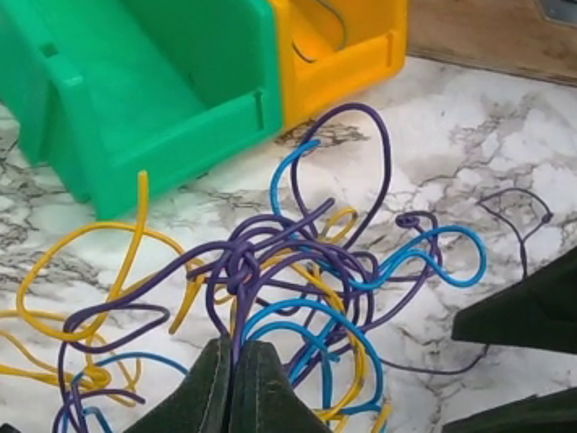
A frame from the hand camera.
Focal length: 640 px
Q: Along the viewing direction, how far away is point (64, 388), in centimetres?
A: 26 cm
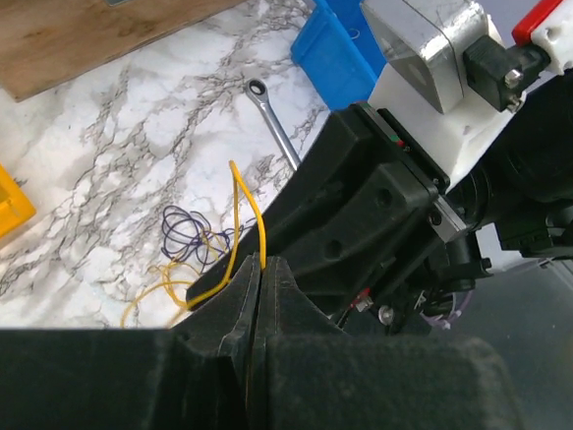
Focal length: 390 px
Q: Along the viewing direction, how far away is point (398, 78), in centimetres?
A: 17 cm
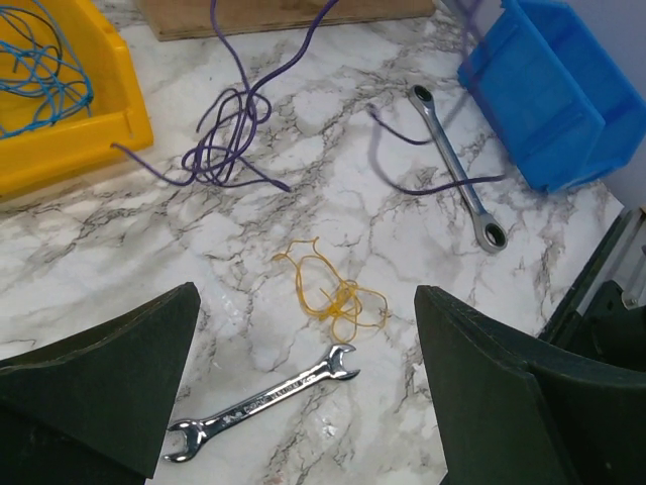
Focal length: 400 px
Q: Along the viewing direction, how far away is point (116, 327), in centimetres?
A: 10 cm
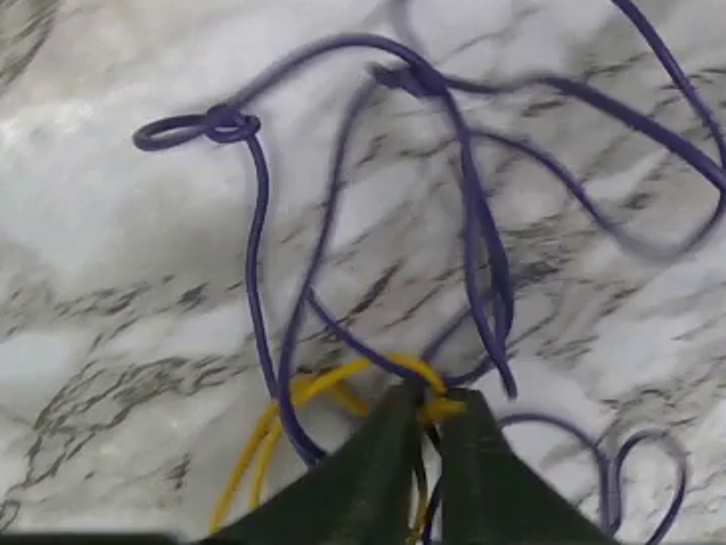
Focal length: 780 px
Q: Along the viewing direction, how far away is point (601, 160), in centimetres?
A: 15 cm
